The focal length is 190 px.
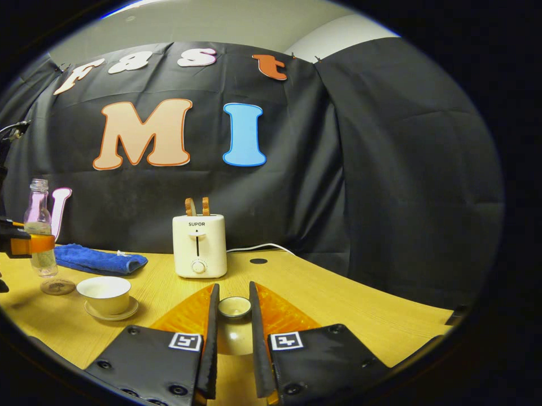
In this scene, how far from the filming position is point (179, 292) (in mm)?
306

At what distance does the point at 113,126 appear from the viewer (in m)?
0.442

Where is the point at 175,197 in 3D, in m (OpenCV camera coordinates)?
(-0.358, -0.025, 0.611)

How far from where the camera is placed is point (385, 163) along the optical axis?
0.674m

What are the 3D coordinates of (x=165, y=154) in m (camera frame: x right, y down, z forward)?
(-0.386, -0.213, 0.572)

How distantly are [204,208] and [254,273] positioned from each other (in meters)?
0.262

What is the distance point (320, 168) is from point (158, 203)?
72.3cm

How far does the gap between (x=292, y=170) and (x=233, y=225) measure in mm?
370

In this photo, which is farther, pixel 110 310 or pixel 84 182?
pixel 84 182

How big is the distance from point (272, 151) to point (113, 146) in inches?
26.49

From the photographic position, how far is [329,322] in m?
0.219

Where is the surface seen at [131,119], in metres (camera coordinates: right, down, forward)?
(-0.522, -0.387, 0.477)

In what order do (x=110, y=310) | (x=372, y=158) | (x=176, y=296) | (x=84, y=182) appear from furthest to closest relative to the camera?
(x=372, y=158) > (x=84, y=182) > (x=176, y=296) > (x=110, y=310)

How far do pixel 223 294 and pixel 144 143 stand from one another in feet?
2.098

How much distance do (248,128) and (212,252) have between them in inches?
23.31

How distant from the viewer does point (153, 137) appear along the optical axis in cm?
54.2

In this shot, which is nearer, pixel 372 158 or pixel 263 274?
pixel 263 274

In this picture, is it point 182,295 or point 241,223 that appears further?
point 241,223

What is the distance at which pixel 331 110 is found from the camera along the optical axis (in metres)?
0.860

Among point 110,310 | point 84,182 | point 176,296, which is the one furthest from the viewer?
point 84,182

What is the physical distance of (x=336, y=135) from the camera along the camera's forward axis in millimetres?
842

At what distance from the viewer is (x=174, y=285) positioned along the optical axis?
343 mm

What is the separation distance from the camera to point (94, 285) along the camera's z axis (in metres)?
0.158
